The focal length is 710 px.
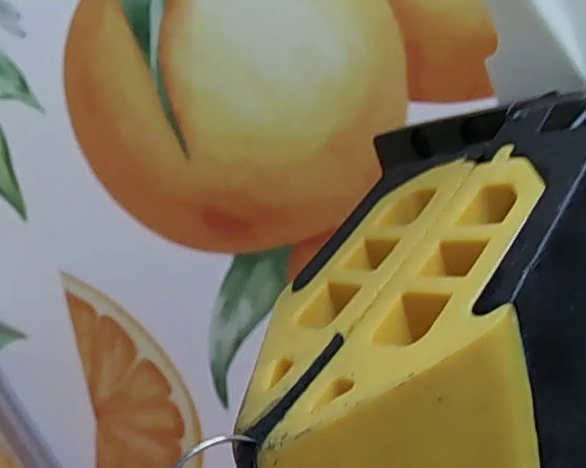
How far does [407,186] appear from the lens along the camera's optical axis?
130 mm

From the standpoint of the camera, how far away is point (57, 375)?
752 mm

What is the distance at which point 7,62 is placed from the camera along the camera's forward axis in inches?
24.67

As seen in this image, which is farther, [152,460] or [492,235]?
[152,460]

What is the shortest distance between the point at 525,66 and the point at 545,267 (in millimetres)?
72

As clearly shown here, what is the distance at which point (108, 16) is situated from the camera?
1.933 ft

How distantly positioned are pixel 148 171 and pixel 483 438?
22.72 inches

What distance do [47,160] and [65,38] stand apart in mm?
123

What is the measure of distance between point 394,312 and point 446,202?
24mm

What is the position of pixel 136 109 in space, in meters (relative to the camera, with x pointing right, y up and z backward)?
(-0.135, 0.111, -0.616)

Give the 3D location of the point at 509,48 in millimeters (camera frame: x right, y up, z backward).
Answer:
(49, 40, -148)

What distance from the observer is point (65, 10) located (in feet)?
1.948

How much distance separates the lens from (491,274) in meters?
0.092

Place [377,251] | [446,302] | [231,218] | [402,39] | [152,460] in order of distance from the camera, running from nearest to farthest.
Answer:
[446,302] < [377,251] < [402,39] < [231,218] < [152,460]

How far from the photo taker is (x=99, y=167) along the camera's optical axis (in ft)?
2.116

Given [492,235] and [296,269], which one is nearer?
[492,235]

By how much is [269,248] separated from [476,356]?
55.4 centimetres

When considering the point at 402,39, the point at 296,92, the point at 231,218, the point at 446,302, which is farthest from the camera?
the point at 231,218

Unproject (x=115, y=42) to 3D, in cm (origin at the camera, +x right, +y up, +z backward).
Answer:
(-14.9, 16.8, -59.6)

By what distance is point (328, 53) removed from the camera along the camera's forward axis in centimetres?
56.0

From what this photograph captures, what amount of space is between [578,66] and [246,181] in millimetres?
495

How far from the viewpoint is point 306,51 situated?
0.564 m

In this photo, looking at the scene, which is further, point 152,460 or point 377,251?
point 152,460
